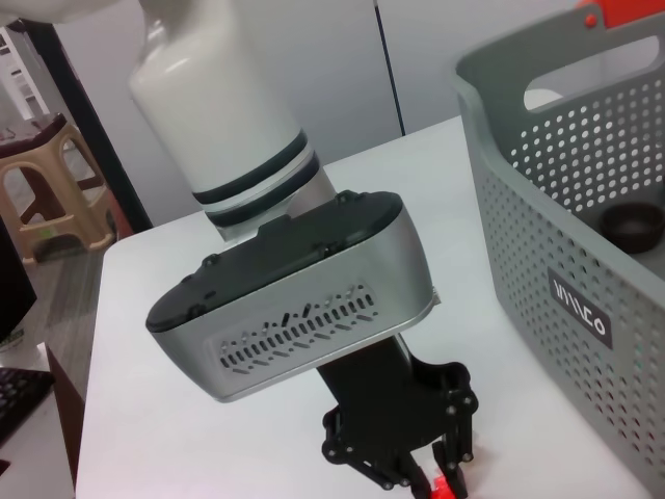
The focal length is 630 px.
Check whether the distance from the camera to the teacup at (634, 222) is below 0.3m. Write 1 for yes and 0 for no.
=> 0
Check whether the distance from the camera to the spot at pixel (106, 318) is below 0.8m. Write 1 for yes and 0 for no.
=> 1
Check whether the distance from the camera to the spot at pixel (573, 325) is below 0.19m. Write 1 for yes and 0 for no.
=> 0
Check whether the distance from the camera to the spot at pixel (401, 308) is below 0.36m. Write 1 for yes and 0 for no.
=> 1
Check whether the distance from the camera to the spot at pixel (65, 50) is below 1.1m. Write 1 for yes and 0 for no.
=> 1
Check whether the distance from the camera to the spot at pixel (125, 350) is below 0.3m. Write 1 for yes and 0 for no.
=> 0
